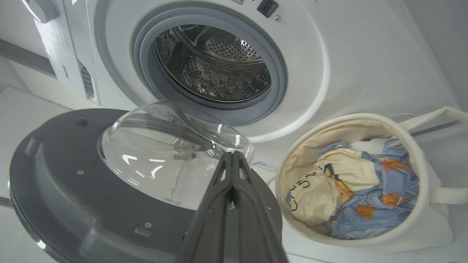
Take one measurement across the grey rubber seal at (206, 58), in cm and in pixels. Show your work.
Physical size ≈ 29.8 cm
Edge pixels: (135, 33), (285, 86)
Size in pixels = √((285 − 135)² + (86 − 33)²) = 159 px
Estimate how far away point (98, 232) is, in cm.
15.8
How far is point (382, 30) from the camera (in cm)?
22.8
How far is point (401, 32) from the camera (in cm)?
22.5
